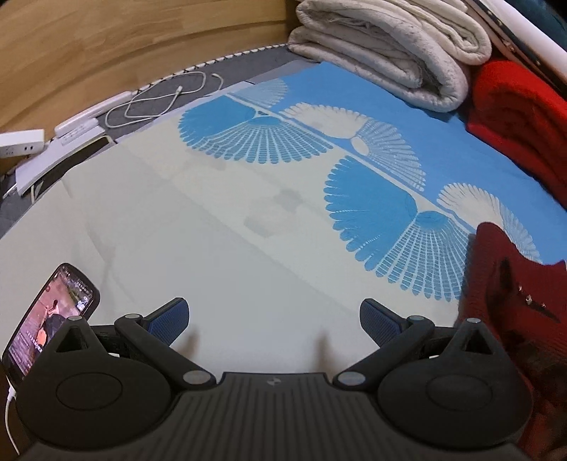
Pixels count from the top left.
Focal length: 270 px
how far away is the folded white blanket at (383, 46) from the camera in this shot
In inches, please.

20.3

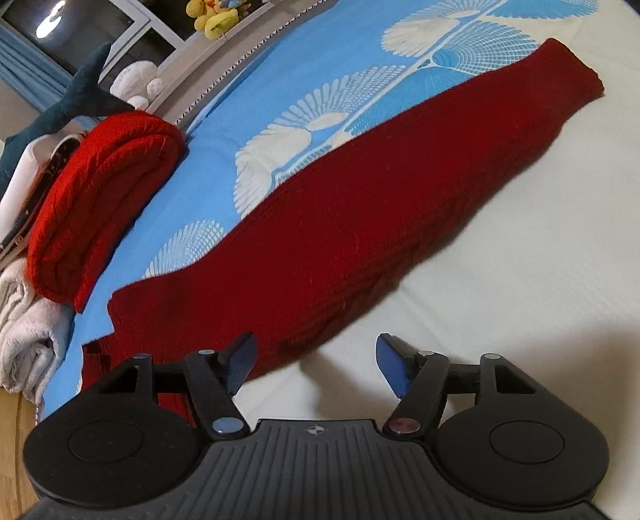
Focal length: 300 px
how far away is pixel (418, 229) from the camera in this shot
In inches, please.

6.5

